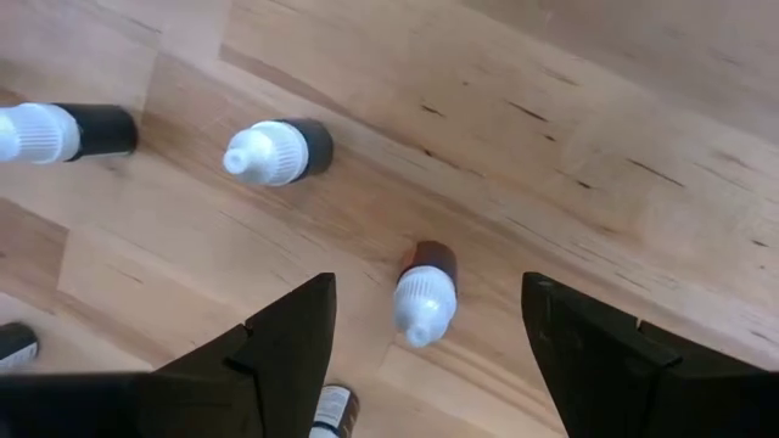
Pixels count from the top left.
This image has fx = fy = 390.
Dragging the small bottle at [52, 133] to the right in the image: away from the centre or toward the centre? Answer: toward the centre
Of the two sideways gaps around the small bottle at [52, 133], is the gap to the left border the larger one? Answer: no
